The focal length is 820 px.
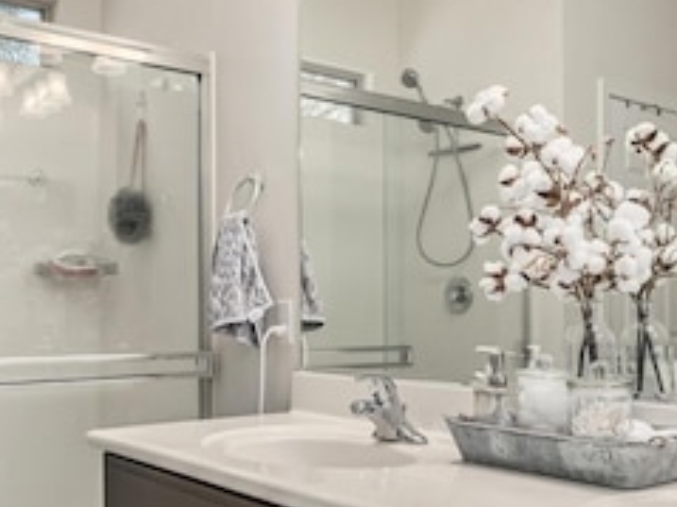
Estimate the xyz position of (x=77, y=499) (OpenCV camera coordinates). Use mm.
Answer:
(-878, 835, 2686)

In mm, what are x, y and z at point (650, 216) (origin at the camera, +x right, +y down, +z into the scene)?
(520, -57, 1375)

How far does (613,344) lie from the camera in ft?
4.69

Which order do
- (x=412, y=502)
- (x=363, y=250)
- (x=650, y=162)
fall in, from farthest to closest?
(x=363, y=250) → (x=650, y=162) → (x=412, y=502)

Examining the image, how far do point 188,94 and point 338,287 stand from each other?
0.91 m

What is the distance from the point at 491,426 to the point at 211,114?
1594mm

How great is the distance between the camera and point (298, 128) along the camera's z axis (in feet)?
7.32

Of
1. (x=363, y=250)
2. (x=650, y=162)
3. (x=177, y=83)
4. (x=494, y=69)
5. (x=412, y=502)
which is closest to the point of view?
(x=412, y=502)

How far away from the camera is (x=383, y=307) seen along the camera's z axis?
1994 mm

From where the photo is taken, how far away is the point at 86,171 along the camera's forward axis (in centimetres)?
263

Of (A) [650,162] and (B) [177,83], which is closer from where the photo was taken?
(A) [650,162]

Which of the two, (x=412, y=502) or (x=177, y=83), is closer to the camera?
(x=412, y=502)

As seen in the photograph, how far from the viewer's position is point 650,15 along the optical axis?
1459mm

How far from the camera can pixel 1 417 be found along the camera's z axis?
253 centimetres

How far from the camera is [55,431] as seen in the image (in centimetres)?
261

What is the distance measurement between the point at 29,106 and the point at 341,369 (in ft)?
4.26

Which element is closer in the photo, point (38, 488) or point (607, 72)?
point (607, 72)

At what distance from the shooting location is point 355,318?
6.76ft

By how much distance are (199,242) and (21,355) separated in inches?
25.1

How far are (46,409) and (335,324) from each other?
109 centimetres

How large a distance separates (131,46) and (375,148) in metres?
0.92

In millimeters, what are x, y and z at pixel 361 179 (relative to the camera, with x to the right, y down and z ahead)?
(56, -179, 2085)

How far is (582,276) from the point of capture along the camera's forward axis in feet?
4.57
